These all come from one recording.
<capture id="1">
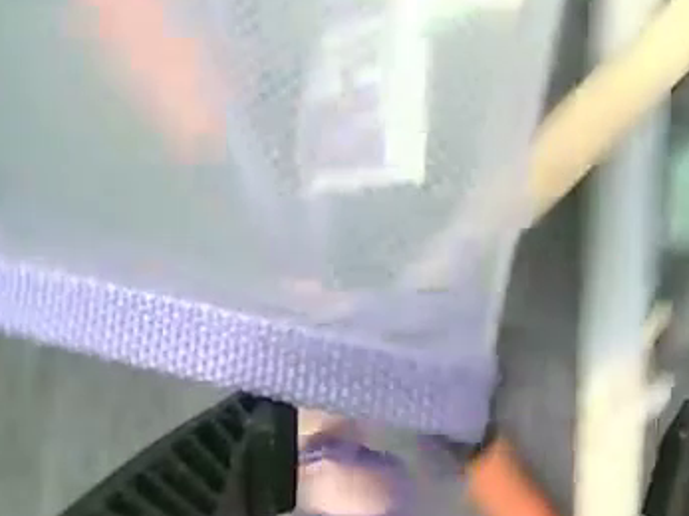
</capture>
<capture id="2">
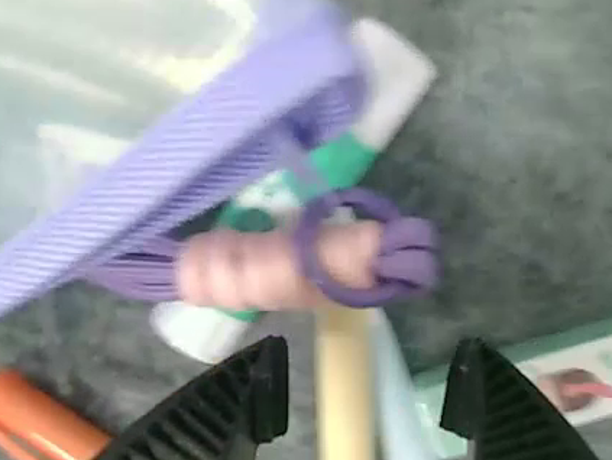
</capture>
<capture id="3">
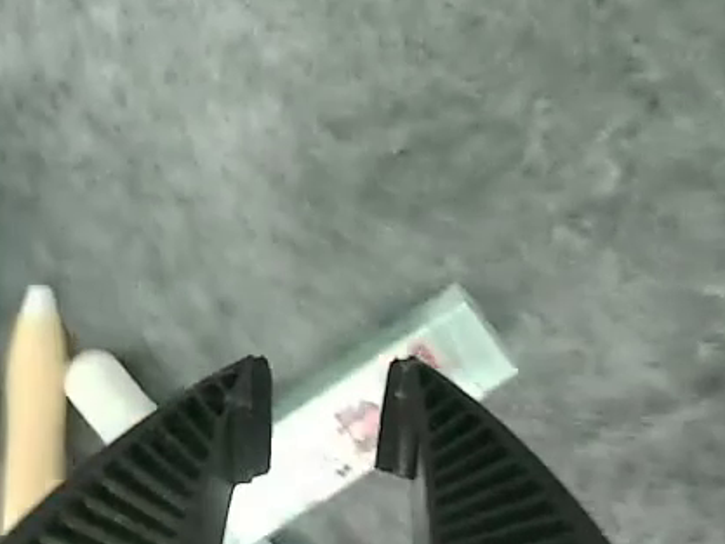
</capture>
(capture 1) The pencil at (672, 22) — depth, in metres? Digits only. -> 0.143
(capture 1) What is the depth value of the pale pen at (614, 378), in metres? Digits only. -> 0.161
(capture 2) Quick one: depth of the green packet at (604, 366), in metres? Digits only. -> 0.128
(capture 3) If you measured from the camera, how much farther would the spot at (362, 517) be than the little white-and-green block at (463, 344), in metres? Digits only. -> 0.022
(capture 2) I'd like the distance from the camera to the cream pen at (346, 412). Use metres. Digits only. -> 0.137
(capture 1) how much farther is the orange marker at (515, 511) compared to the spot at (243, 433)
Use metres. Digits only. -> 0.053
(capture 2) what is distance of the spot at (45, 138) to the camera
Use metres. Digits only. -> 0.160
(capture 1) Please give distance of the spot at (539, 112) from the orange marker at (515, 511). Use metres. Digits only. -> 0.075
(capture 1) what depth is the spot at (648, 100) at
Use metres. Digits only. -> 0.147
